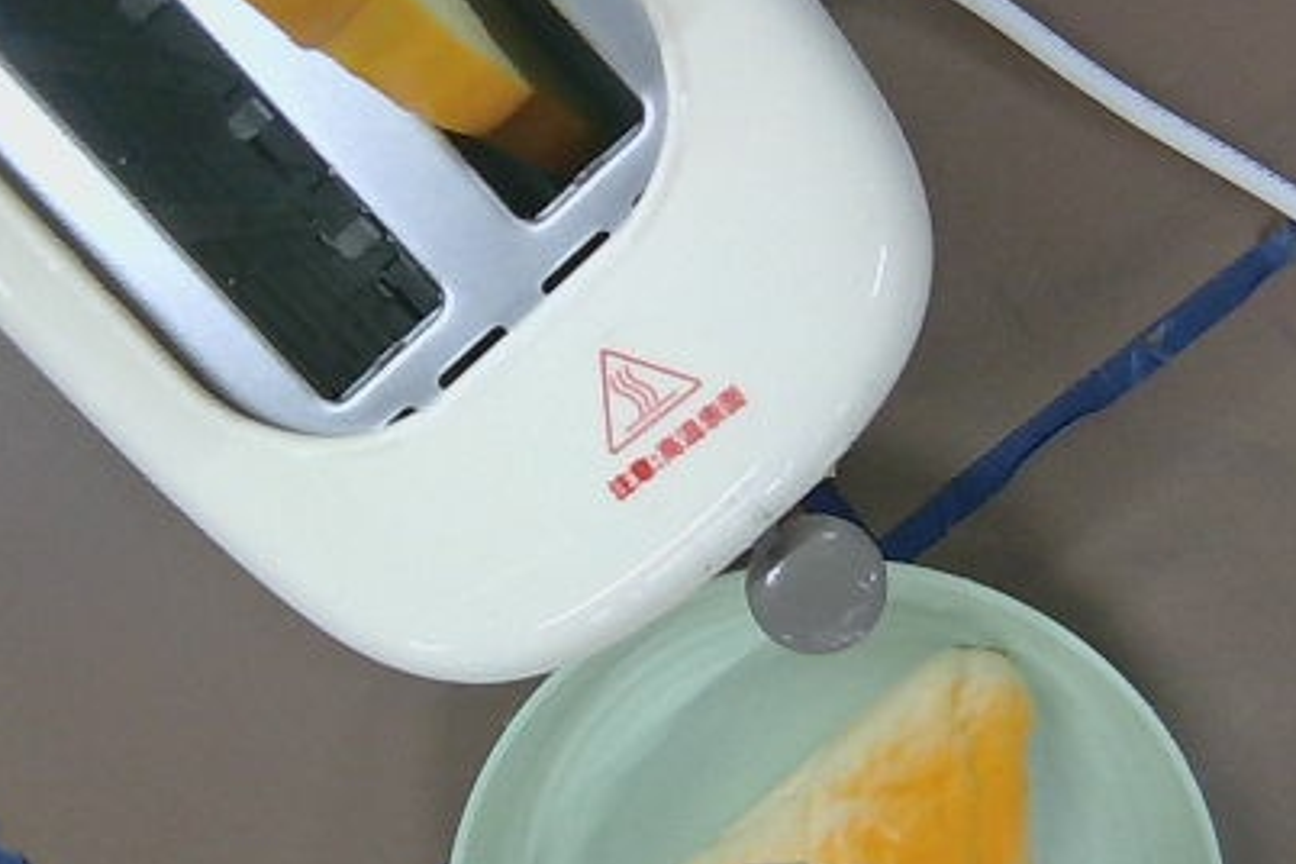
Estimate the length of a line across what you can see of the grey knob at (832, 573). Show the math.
True span ~ 2.4 cm
Endpoints: (756, 624), (874, 546)
Span in pixels = sqrt((874 - 756)**2 + (624 - 546)**2) = 141 px
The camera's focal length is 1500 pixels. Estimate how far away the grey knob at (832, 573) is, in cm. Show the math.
Depth = focal length * true span / span in pixels = 1500 * 2.4 / 141 = 25.5 cm
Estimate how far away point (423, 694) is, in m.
0.400
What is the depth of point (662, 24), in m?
0.217
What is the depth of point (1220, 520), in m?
0.386
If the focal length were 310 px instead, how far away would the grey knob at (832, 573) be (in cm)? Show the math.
Depth = focal length * true span / span in pixels = 310 * 2.4 / 141 = 5.3 cm
